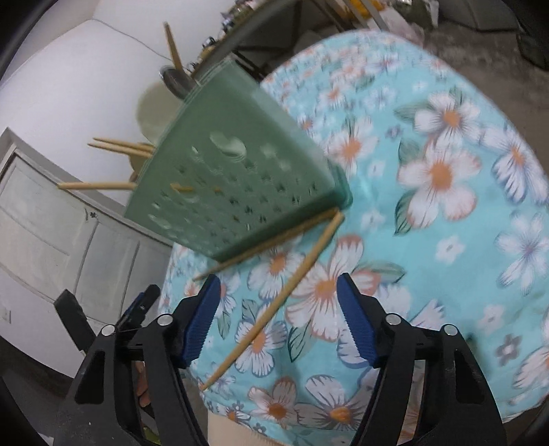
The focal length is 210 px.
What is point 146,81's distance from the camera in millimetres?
1365

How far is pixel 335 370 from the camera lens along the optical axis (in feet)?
0.376

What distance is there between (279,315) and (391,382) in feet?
0.430

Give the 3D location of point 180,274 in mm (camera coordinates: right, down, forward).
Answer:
(-178, 88, 342)

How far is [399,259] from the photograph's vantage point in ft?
0.389

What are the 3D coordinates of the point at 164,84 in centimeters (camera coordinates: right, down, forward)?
(-8.0, -9.7, 10.5)

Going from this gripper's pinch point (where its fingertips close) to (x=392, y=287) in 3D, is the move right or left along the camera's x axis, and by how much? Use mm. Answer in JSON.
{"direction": "right", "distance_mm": 69}

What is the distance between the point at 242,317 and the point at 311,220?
0.117 m

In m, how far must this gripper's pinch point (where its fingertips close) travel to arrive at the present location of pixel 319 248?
0.052

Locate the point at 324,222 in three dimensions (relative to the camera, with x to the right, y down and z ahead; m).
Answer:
(0.038, -0.003, 0.178)

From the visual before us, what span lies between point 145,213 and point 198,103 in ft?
0.432

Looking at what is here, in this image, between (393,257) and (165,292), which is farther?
(165,292)

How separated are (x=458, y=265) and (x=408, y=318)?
0.144ft

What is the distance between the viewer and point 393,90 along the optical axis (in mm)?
170

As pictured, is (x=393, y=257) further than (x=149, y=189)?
No

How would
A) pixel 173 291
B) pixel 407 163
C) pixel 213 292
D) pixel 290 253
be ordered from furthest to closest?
pixel 173 291, pixel 290 253, pixel 407 163, pixel 213 292

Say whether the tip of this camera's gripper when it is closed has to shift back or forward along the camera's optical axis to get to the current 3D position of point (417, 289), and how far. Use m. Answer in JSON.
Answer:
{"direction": "back", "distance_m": 0.027}

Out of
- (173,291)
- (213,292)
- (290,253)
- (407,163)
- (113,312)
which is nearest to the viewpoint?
(213,292)

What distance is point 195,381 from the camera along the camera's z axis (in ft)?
0.646

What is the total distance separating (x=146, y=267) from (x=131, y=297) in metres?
0.281

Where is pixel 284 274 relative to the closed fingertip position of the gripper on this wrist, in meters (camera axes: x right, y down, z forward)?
(0.003, 0.007, 0.055)

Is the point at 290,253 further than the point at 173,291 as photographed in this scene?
No

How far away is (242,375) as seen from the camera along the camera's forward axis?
6.30 inches

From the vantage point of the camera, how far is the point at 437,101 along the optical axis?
12.8 centimetres

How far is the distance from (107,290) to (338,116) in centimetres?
172.2

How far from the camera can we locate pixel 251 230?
205mm

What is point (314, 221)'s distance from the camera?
7.21 inches
